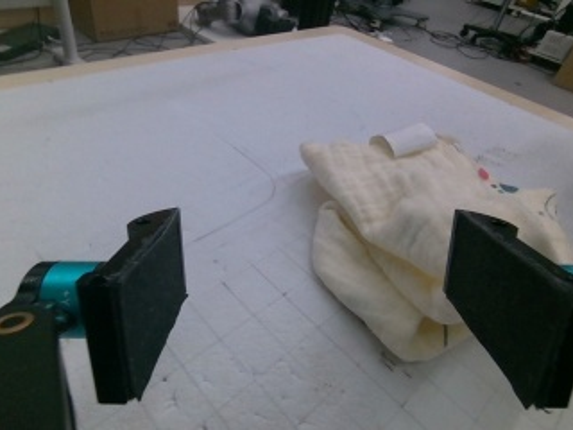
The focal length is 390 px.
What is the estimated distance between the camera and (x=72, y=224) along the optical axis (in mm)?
208

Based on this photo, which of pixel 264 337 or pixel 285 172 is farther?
pixel 285 172

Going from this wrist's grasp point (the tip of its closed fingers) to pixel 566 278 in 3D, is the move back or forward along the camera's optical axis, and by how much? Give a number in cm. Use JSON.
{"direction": "back", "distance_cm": 4.6}

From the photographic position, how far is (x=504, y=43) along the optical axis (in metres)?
3.04

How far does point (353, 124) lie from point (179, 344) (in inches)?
9.80

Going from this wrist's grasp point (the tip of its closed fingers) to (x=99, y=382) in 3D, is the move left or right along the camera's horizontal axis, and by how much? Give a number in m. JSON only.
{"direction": "left", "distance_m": 0.040}

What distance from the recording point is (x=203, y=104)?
0.34 m

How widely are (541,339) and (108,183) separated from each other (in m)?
0.23

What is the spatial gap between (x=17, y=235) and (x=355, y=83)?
34.4 cm

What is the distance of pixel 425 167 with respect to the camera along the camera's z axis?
0.21 m

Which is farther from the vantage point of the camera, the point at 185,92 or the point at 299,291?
the point at 185,92

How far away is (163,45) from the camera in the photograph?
213.8 centimetres

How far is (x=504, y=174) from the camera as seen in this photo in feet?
1.04

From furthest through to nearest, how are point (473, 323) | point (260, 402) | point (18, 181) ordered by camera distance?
point (18, 181), point (260, 402), point (473, 323)

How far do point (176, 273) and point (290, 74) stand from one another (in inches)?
14.22

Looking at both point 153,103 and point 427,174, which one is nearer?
point 427,174

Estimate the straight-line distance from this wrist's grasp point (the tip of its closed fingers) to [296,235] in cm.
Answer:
11.5

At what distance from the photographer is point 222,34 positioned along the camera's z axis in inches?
89.83

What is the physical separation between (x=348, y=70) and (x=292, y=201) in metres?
0.26

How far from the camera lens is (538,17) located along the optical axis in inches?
131.28

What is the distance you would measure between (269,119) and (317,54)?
19.2 cm

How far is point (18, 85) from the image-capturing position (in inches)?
12.45

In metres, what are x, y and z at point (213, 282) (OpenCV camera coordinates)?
(-0.036, 0.034, 0.194)

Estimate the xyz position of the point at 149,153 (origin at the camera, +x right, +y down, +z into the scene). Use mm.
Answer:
(-96, -43, 269)

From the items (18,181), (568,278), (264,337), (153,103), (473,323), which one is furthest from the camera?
(153,103)

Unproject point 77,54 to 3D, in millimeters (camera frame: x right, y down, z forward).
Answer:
(-1035, -795, 1892)

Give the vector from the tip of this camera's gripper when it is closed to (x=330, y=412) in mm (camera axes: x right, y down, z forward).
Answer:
(10, 71, 41)
